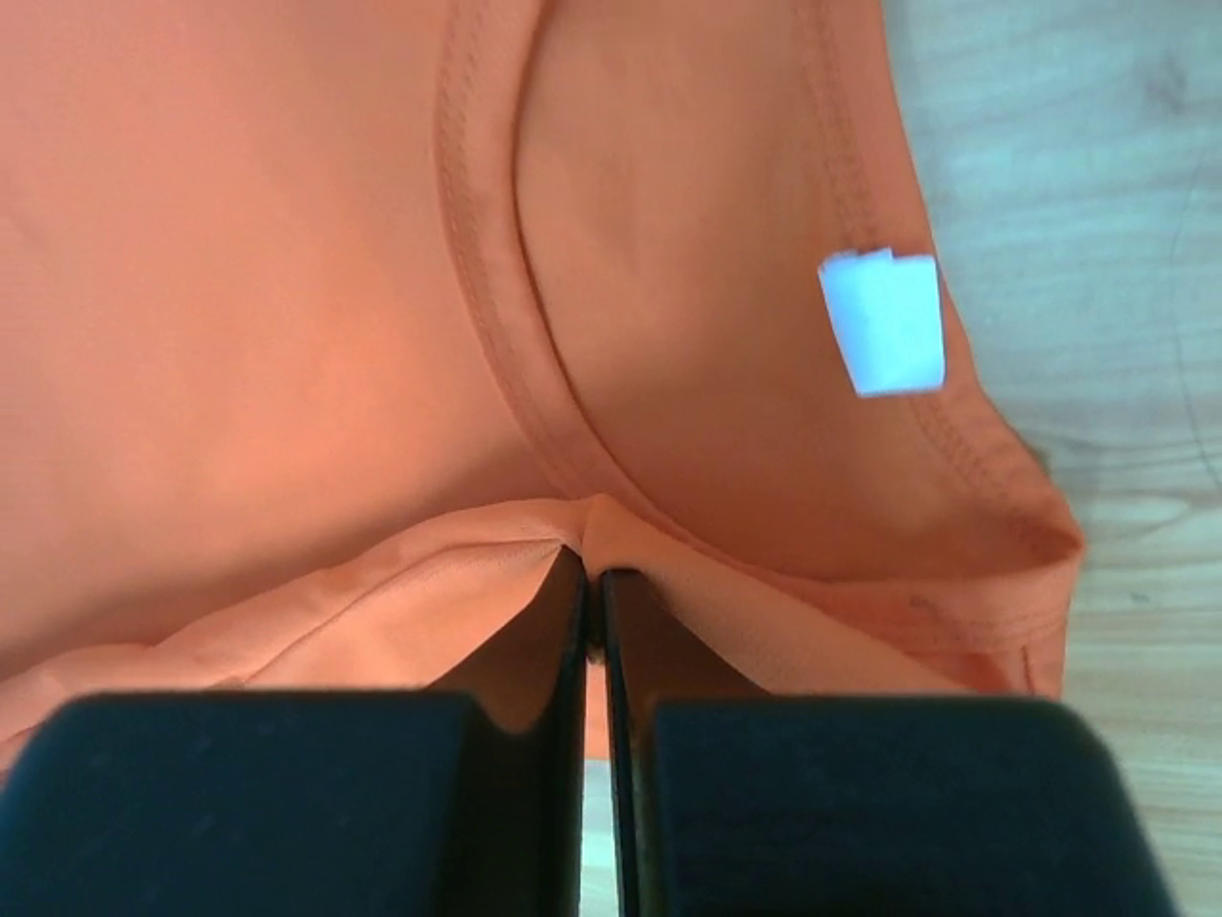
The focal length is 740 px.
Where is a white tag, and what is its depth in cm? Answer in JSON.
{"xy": [884, 297], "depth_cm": 12.9}
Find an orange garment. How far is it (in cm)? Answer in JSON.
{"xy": [443, 277], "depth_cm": 15.1}
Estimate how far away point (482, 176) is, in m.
0.137
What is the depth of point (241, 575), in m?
0.219
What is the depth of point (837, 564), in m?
0.159
